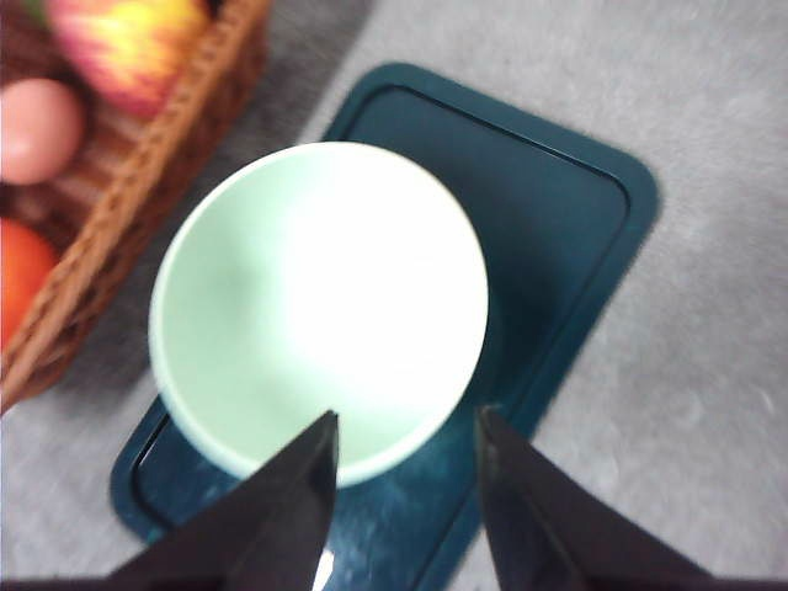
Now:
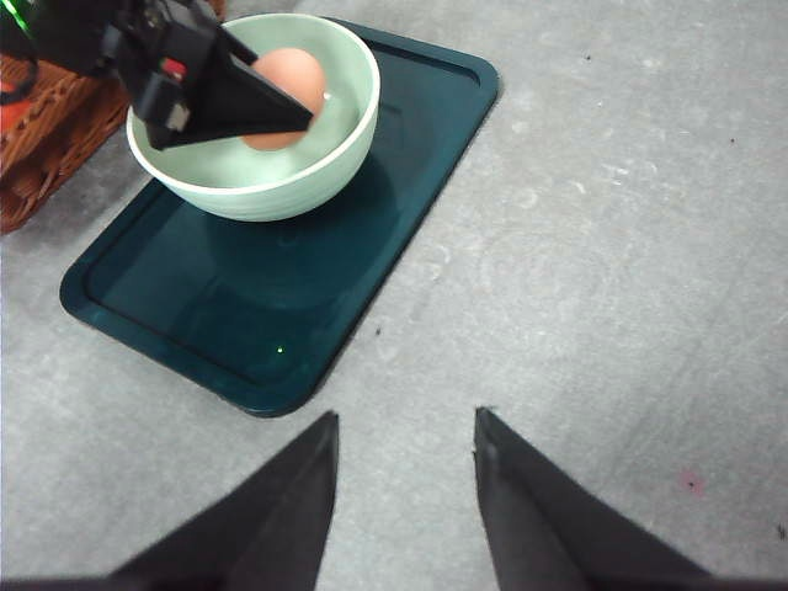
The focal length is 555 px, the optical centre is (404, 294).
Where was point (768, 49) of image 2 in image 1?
out of view
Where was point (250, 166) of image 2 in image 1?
[314, 332]
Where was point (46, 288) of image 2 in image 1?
[96, 472]
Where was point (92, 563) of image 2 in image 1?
out of view
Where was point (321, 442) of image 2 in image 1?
on the gripper
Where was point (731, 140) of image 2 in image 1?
out of view
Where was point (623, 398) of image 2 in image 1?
out of view
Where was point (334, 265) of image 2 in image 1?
[421, 492]
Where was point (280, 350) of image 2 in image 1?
out of view
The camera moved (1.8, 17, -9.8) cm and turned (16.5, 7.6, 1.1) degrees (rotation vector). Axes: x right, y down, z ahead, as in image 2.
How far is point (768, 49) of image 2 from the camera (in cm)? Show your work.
Same point in image 1: out of view, so can't triangulate
Depth ≈ 36.7 cm
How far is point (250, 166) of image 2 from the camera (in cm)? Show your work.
Same point in image 1: (314, 332)
Lens distortion: small
With the camera's turn undone = (314, 332) rotated by (-16.5, -7.6, -1.1) degrees = (230, 508)
Disparity in y = 508 − 166 = 342 px
Pixels from centre = 508 − 294 = 214 px
Depth = (focal length × move down − pixels from centre × move ahead) ÷ disparity = (555 × 17 − 214 × (-9.8)) ÷ 342 = (9435 − (-2097.2)) ÷ 342 = 11532.2 ÷ 342 = 33.7 cm
